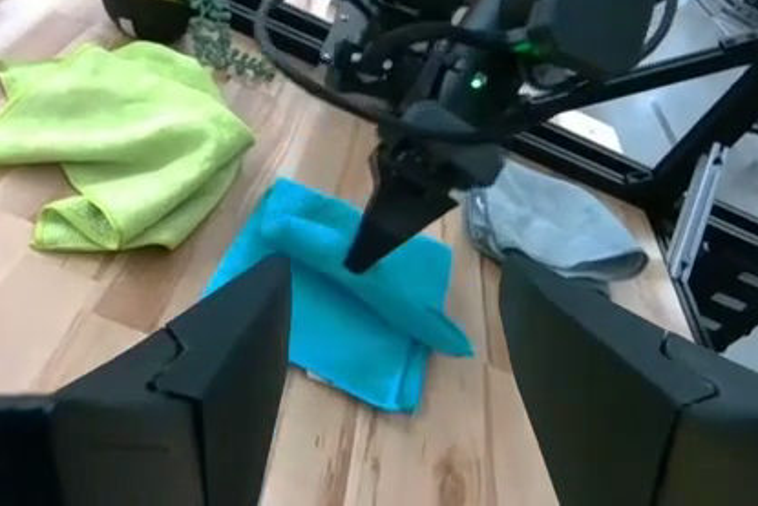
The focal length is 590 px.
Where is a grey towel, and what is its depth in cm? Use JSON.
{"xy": [537, 216], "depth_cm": 57.1}
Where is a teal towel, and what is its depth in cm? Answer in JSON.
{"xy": [371, 324], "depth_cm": 41.8}
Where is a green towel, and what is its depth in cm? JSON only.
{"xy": [115, 114], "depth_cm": 43.4}
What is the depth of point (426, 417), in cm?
38.2
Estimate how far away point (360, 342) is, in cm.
40.2
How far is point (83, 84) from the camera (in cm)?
43.7
